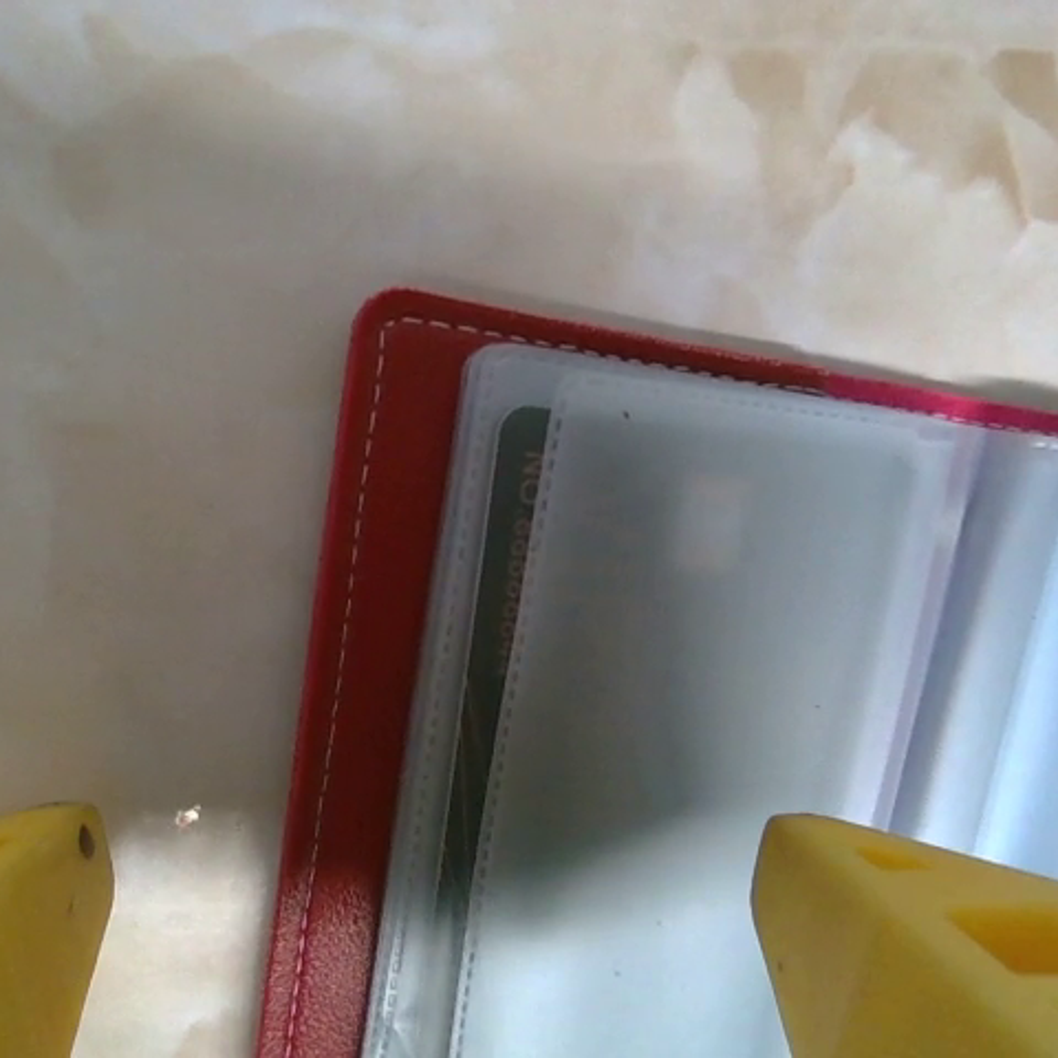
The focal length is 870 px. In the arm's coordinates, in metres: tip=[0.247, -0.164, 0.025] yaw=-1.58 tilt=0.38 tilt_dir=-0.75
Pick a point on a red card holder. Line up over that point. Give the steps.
Red card holder: pixel (413, 340)
Spot straight below the gripper: (409, 804)
Offset right in the picture ≈ -0.001 m
Offset up in the picture ≈ 0.055 m
Picture right, in the arm's axes = (cos(yaw), sin(yaw)) = (cos(-1.58), sin(-1.58)) = (-0.009, -1.000)
Picture up, in the arm's axes = (-sin(yaw), cos(yaw)) = (1.000, -0.009)
Move = offset right * picture right + offset up * picture up = -0.001 * (-0.009, -1.000) + 0.055 * (1.000, -0.009) = (0.055, 0.001) m
Target = tip + move = (0.247, -0.164) + (0.055, 0.001) = (0.302, -0.163) m
Length of the move = sqrt(0.055^2 + 0.001^2) = 0.055 m
Lined up already (within 0.02 m)? 0.055 >= 0.02, so no
